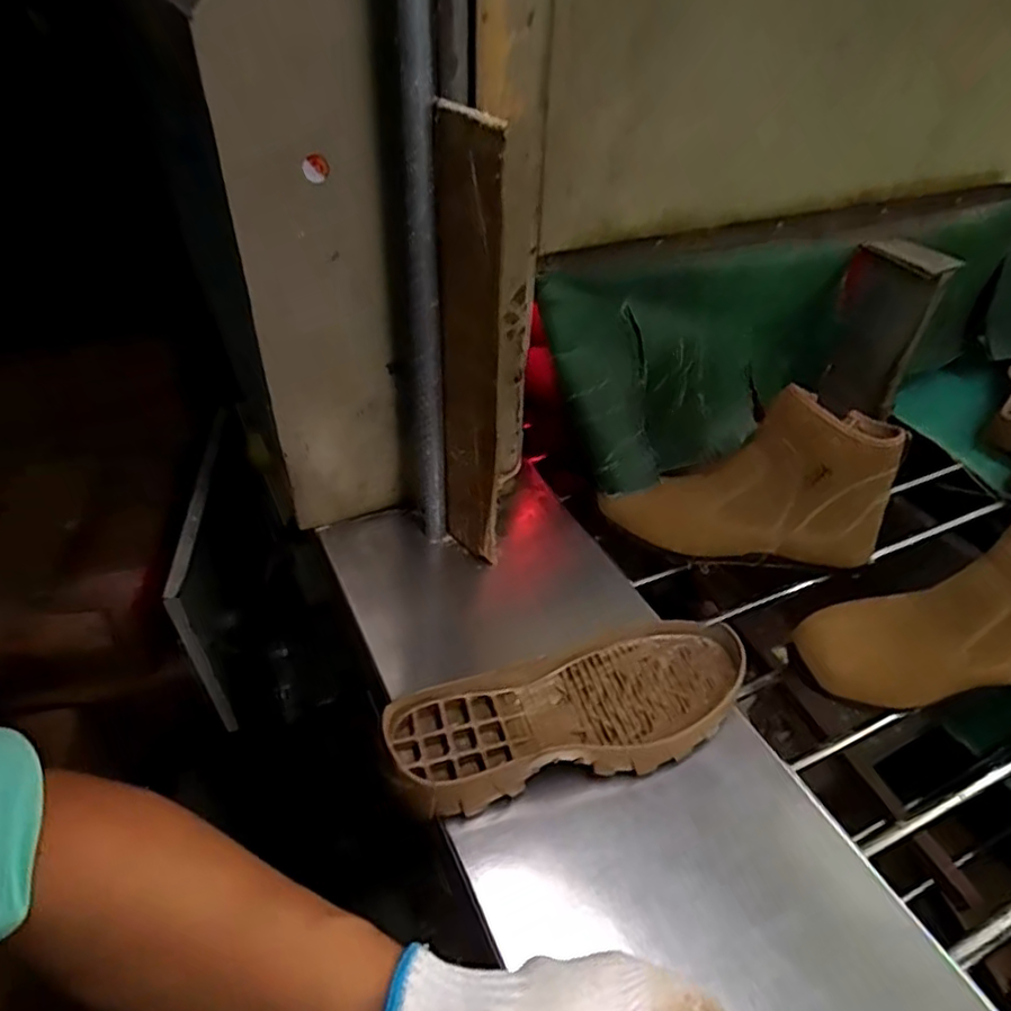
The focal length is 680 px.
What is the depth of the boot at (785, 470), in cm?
65.4
